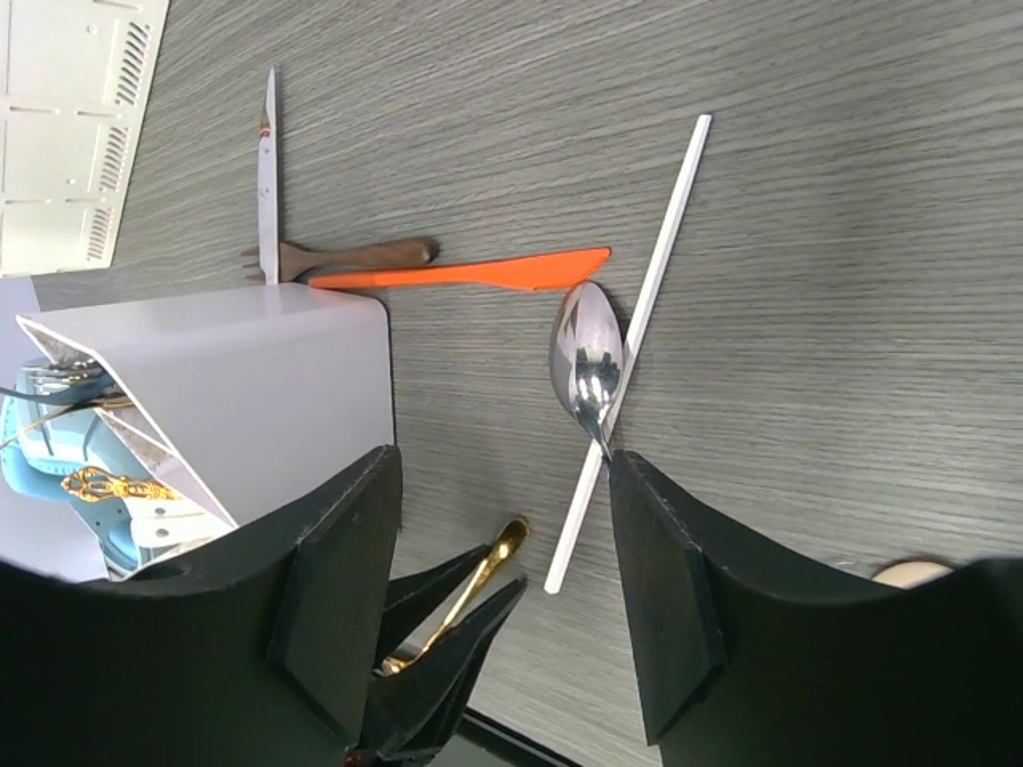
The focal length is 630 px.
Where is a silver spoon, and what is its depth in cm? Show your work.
Location: (587, 355)
Edges: (586, 282), (586, 430)
Span in the image = 430 − 282 = 148 px
True span ≈ 5.8 cm
Depth = focal length × true span ÷ span in the image = 630 × 5.8 ÷ 148 = 24.7 cm
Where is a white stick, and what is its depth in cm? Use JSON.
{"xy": [668, 230], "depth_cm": 21.4}
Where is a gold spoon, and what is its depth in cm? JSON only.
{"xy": [513, 534], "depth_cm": 30.1}
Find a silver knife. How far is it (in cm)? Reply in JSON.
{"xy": [267, 128], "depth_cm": 34.1}
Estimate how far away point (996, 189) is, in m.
0.159
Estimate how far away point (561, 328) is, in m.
0.252
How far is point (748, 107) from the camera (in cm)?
19.1
